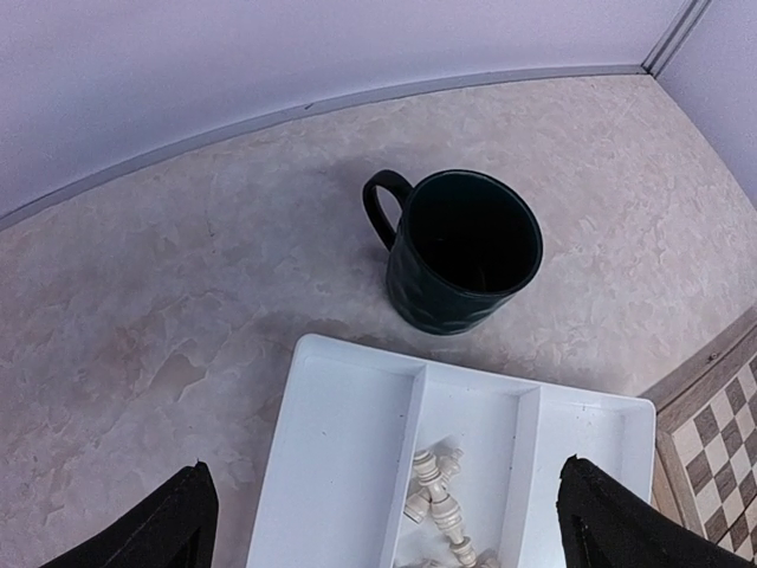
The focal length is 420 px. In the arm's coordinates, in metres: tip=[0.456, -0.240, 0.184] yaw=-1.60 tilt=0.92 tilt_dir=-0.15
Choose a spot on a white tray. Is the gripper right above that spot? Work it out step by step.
White tray: at (361, 405)
Where the gripper would land: (341, 482)
Gap right in the image ≈ 0.013 m
Gap up in the image ≈ 0.052 m
Image right, in the arm's axes = (cos(yaw), sin(yaw)) = (cos(-1.60), sin(-1.60)) = (-0.029, -1.000)
Image up, in the arm's axes = (-sin(yaw), cos(yaw)) = (1.000, -0.029)
Move = gap right × image right + gap up × image up = 0.013 × (-0.029, -1.000) + 0.052 × (1.000, -0.029) = (0.052, -0.015) m
New position = tip + move = (0.456, -0.240) + (0.052, -0.015) = (0.508, -0.255) m
Distance to move = √(0.052² + (-0.015)²) = 0.054 m
Lined up (within 0.02 m)? 0.054 ≥ 0.02, so no
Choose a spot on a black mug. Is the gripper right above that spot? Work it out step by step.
Black mug: at (466, 247)
Where the gripper would land: (341, 482)
Gap right in the image ≈ 0.089 m
Gap up in the image ≈ 0.165 m
Image right, in the arm's axes = (cos(yaw), sin(yaw)) = (cos(-1.60), sin(-1.60)) = (-0.029, -1.000)
Image up, in the arm's axes = (-sin(yaw), cos(yaw)) = (1.000, -0.029)
Move = gap right × image right + gap up × image up = 0.089 × (-0.029, -1.000) + 0.165 × (1.000, -0.029) = (0.162, -0.094) m
New position = tip + move = (0.456, -0.240) + (0.162, -0.094) = (0.618, -0.334) m
Distance to move = √(0.162² + (-0.094)²) = 0.187 m
Lined up (within 0.02 m)? 0.187 ≥ 0.02, so no
